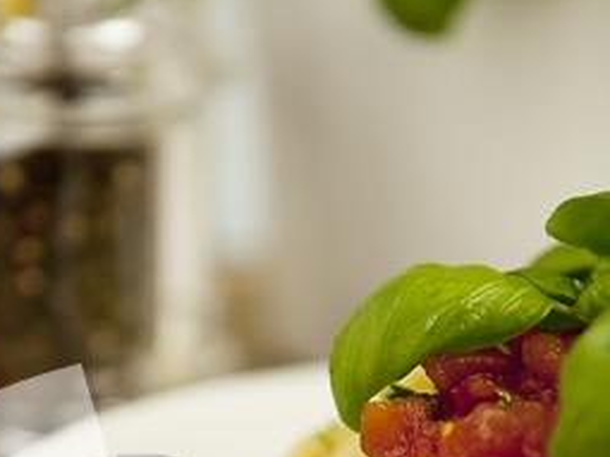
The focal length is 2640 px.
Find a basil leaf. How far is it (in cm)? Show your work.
Position in the image: (427, 326)
Opposite edges: (331, 369), (527, 281)
Span in the image = √((527 − 331)² + (369 − 281)²) = 215 px
Real span ≈ 4.7 cm
Depth = focal length × real span / span in the image = 2640 × 4.7 / 215 = 57.7 cm
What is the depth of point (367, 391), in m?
0.587
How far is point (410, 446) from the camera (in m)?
0.592
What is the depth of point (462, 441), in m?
0.568
